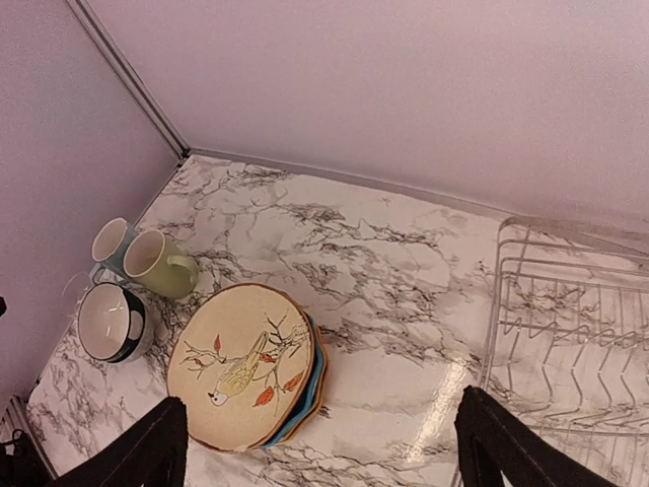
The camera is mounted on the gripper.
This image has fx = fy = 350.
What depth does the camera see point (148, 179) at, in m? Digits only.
0.747

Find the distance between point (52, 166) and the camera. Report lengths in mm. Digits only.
543

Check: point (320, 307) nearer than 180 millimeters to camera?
Nope

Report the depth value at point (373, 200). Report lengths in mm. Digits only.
518

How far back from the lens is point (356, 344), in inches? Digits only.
16.0

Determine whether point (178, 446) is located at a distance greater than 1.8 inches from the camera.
Yep

